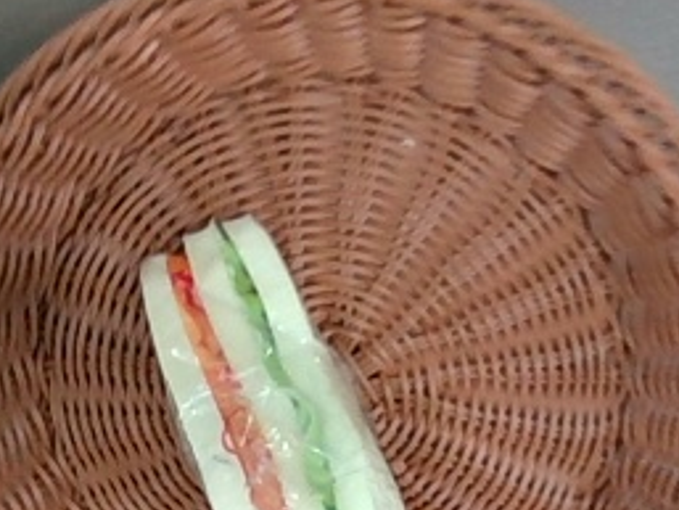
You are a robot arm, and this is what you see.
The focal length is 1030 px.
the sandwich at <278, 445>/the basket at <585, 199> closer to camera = the sandwich
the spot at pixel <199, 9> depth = 32.1 cm
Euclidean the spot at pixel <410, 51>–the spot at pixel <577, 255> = 9.2 cm
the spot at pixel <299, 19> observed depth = 33.3 cm
